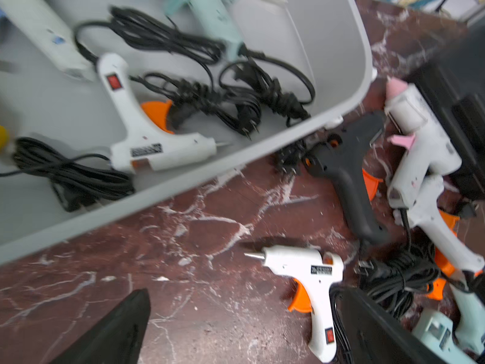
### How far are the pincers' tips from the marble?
about 0.150 m

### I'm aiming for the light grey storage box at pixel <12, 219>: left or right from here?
left

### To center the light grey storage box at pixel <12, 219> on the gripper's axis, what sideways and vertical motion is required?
left 0.212 m, down 0.024 m

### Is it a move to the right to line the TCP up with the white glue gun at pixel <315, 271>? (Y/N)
Y

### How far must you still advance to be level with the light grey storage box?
about 0.088 m

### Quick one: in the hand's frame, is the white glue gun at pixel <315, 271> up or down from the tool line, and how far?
down 0.108 m

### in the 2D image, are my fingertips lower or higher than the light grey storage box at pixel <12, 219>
lower

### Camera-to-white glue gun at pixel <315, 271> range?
about 0.239 m

